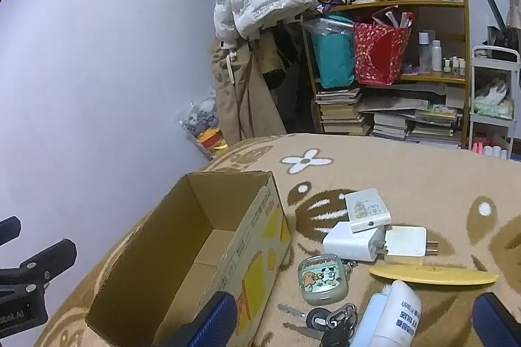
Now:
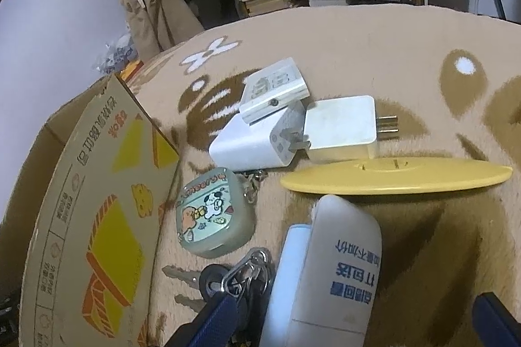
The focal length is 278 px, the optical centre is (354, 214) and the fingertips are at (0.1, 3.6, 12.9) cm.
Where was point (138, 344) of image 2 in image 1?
[246, 346]
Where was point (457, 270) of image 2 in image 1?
[461, 327]
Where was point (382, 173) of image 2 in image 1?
[426, 273]
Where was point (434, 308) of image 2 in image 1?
[445, 345]
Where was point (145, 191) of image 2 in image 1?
[273, 254]
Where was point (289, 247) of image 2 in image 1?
[372, 303]
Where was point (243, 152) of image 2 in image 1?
[347, 248]
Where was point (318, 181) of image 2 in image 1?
[390, 272]
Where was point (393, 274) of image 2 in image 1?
[425, 326]
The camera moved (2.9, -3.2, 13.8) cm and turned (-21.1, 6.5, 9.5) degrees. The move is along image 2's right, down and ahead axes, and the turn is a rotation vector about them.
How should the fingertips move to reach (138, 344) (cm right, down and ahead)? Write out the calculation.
Same point in image 1: (246, 346)
Lens distortion: too large to triangulate
Depth ≈ 13.6 cm
Right of the camera ≈ -15.4 cm
Down from the camera ≈ 9.3 cm
From the fingertips = (right, down, depth) − fingertips = (-15.4, 9.3, 13.6) − (0.1, 3.6, 12.9) = (-15.5, 5.7, 0.7) cm
Would closing now pinch that exact spot? no
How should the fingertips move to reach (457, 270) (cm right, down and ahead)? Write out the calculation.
Same point in image 1: (461, 327)
Lens distortion: too large to triangulate
Depth ≈ 14.8 cm
Right of the camera ≈ 5.9 cm
Down from the camera ≈ 3.2 cm
From the fingertips = (right, down, depth) − fingertips = (5.9, 3.2, 14.8) − (0.1, 3.6, 12.9) = (5.8, -0.4, 1.9) cm
Would closing now pinch that exact spot? no
